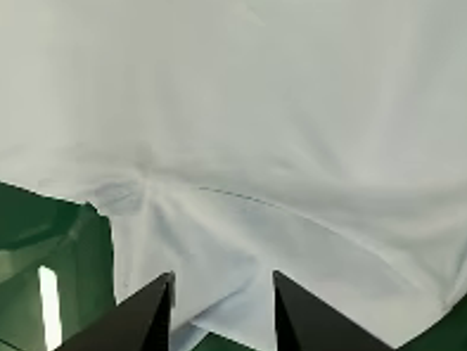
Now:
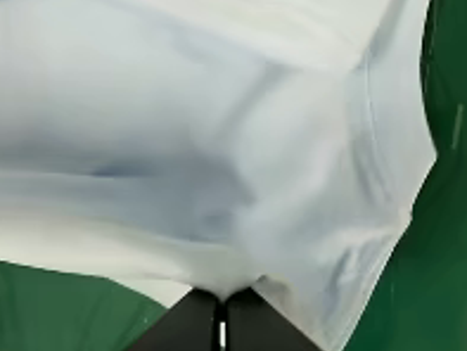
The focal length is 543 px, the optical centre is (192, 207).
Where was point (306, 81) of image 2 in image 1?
out of view
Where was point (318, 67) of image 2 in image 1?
out of view
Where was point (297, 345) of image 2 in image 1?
on the gripper
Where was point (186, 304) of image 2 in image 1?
on the gripper
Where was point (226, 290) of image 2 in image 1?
on the gripper
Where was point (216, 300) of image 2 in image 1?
on the gripper
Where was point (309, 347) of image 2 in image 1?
on the gripper
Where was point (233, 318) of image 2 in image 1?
on the gripper
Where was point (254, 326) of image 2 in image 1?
on the gripper
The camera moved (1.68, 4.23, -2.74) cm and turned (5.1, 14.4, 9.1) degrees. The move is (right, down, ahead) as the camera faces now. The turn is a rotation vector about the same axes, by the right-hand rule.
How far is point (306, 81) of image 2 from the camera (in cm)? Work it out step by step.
Match in image 1: out of view, so can't triangulate
Estimated depth ≈ 27.9 cm
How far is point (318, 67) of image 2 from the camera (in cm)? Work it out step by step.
Match in image 1: out of view, so can't triangulate
Estimated depth ≈ 27.6 cm
